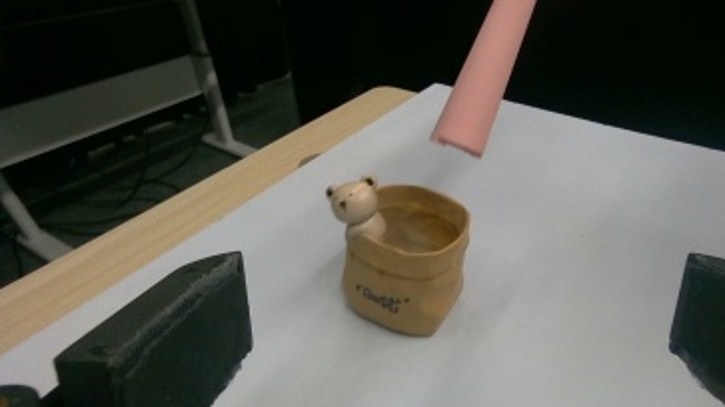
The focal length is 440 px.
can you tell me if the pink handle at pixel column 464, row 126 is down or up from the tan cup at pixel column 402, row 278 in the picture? Up
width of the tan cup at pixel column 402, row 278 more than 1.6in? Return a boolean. True
